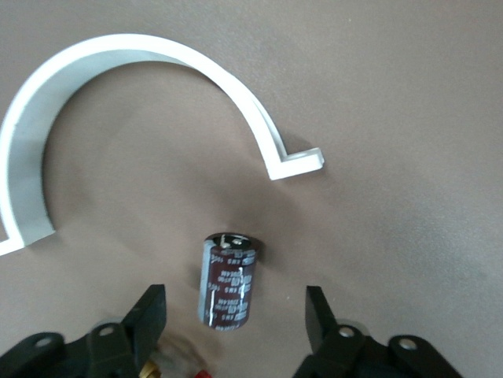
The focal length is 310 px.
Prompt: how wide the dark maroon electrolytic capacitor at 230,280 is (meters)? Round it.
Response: The true width of the dark maroon electrolytic capacitor at 230,280 is 0.03 m.

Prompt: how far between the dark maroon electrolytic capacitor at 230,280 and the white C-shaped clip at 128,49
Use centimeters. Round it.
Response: The white C-shaped clip at 128,49 lies at a distance from the dark maroon electrolytic capacitor at 230,280 of about 13 cm.

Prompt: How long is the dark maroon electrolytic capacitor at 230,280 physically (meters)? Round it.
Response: The true length of the dark maroon electrolytic capacitor at 230,280, not its pixel size, is 0.05 m.

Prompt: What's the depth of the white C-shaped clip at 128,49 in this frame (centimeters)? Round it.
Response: From the viewpoint of this photo, the white C-shaped clip at 128,49 is 15 cm away.

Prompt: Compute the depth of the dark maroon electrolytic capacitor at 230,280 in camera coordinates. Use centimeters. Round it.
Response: Along the camera's viewing axis, the dark maroon electrolytic capacitor at 230,280 is 16 cm out.

